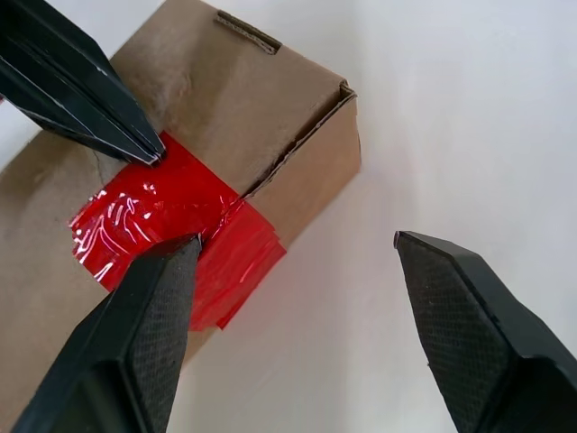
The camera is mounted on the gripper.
> Can you tell how far the spot at x=240, y=78 is from the camera?
About 11.6 centimetres.
> Distance between the spot at x=428, y=294 and the spot at x=174, y=373 please
~6.0 centimetres
> Depth estimate for the spot at x=424, y=223, please.
Estimated at 13.5 centimetres.
> depth from camera for the spot at x=428, y=294
Estimated at 8.3 centimetres.
> Give me the range from the camera to the spot at x=167, y=296.
Looks like 7.2 centimetres.
